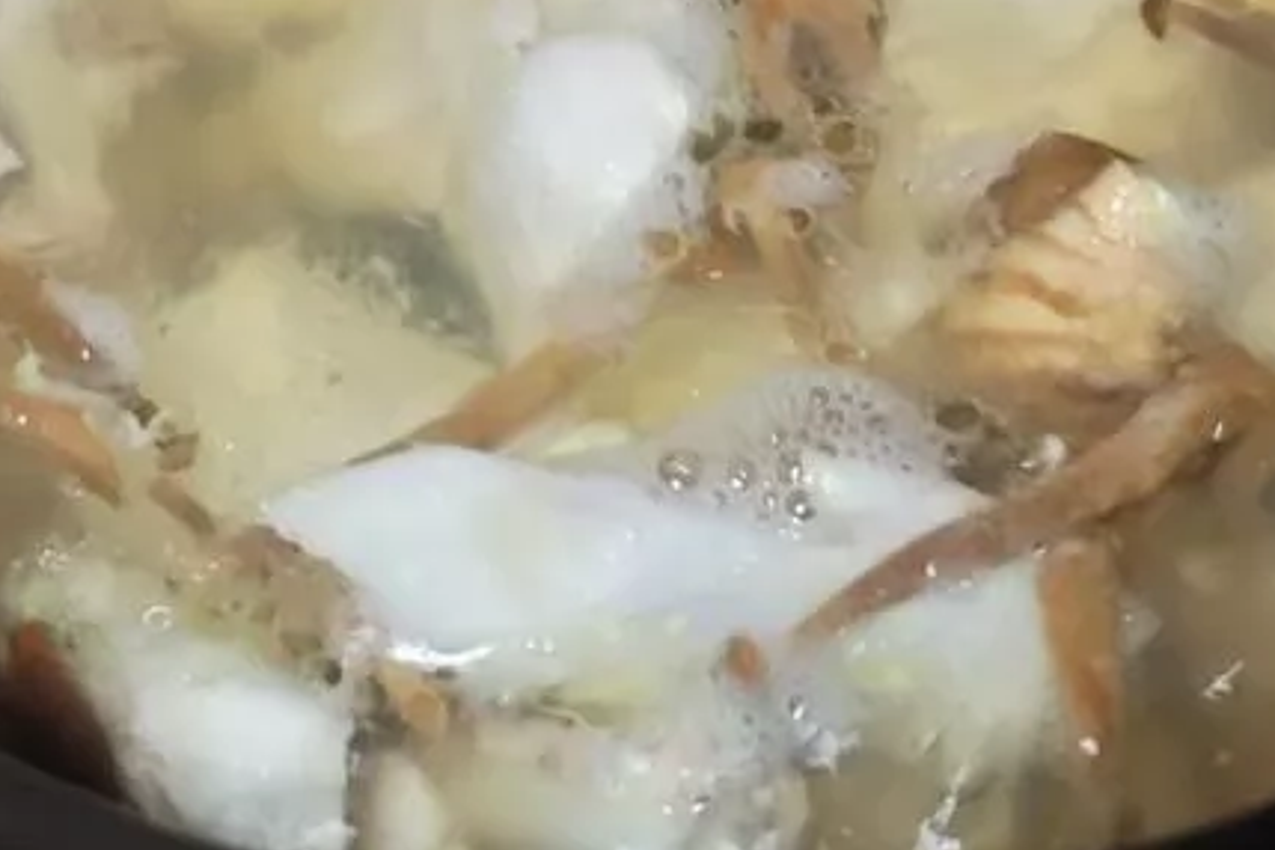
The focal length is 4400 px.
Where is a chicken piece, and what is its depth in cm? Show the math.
Pixel: (601, 554)
Opposite edges: (289, 536), (976, 506)
Apparent size = sqrt((976 - 289)^2 + (536 - 506)^2) = 688 px
Physical size: about 7.5 cm
Distance = focal length * physical size / apparent size = 4400 * 7.5 / 688 = 48.0 cm
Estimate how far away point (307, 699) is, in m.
0.469
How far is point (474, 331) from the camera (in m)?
0.519
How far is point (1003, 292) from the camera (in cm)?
50.9
